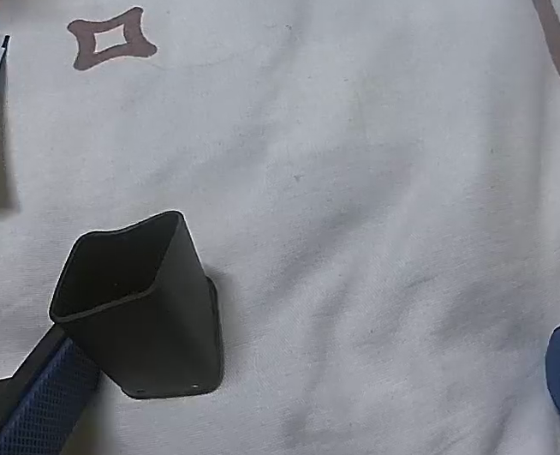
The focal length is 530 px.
The depth of the point at (374,70) is 5 inches.
From the lens, the point at (417,158) is about 5 inches away.
Seen from the camera, the point at (409,440) lies at a depth of 4 inches.
The point at (35,250) appears at a camera distance of 5 inches.
Measured point to point, the point at (209,338) and the point at (35,250) are 2 inches apart.
Comparing the point at (130,214) with the point at (435,19), the nearer to the camera is the point at (130,214).
The point at (209,338) has a depth from the camera of 4 inches.
